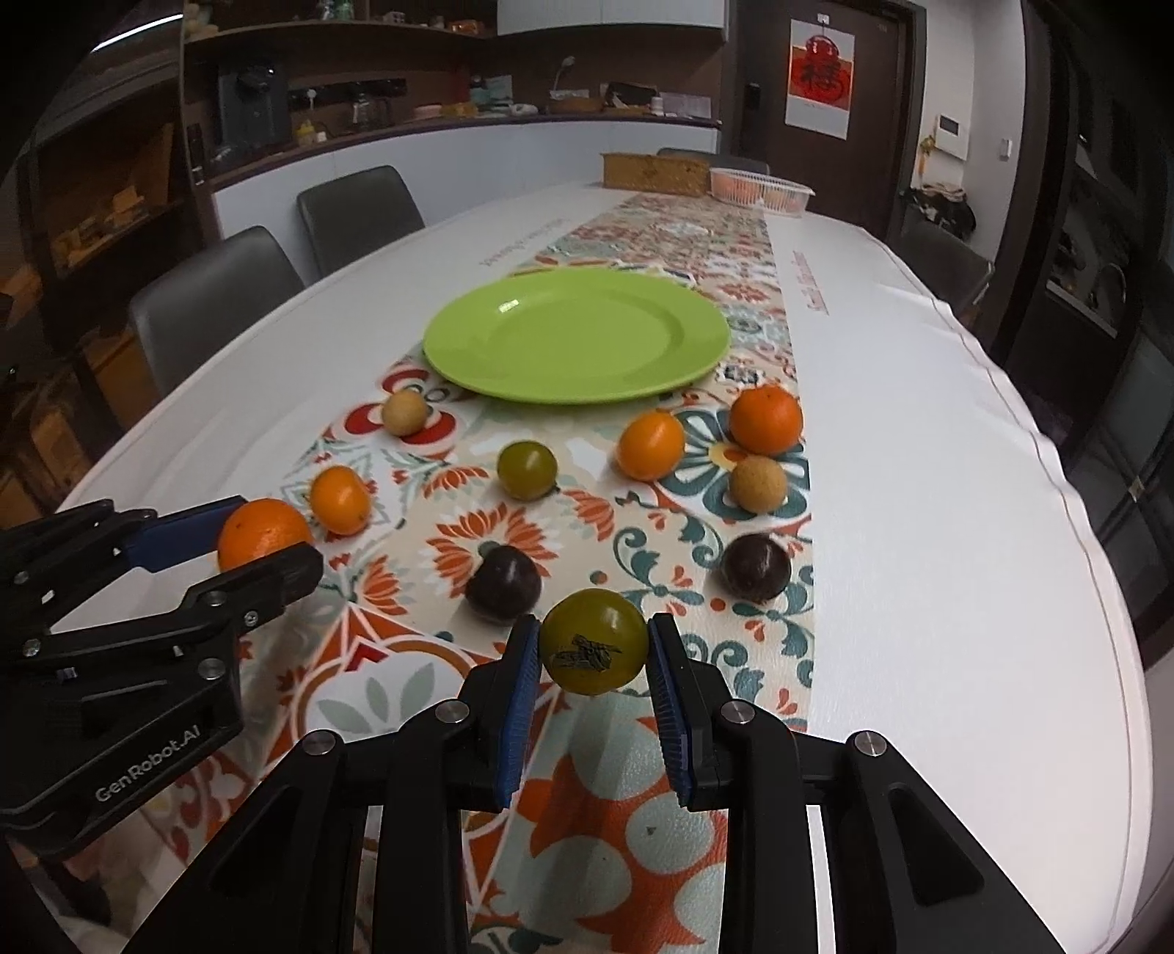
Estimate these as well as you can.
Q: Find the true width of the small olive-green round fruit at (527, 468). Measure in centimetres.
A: Around 2.7 centimetres across.
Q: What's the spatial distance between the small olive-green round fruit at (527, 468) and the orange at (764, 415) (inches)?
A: It's about 4.8 inches.
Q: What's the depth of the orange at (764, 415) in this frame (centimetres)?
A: About 21.7 centimetres.
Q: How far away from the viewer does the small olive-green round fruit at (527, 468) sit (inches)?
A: Close to 7.8 inches.
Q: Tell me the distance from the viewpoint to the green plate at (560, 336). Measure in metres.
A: Approximately 0.317 metres.
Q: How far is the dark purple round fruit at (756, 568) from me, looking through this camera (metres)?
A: About 0.166 metres from the camera.
